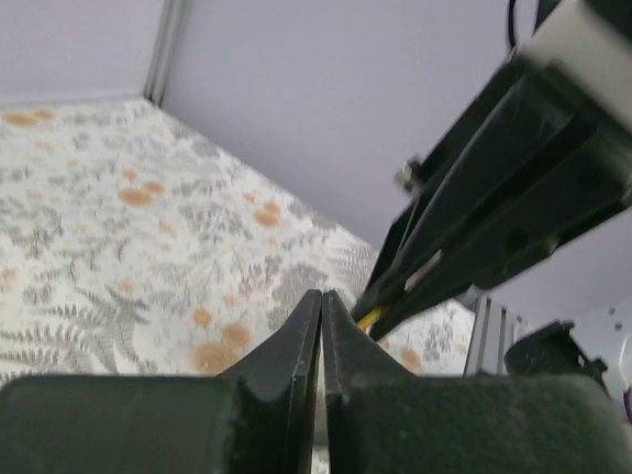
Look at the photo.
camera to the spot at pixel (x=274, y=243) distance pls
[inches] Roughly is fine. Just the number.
24
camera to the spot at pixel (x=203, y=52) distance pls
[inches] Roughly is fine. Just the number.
32
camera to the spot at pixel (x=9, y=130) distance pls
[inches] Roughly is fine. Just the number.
22
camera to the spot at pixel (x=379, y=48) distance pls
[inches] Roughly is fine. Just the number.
27
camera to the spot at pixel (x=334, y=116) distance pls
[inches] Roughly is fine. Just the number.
29
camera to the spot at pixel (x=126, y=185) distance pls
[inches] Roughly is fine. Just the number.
22
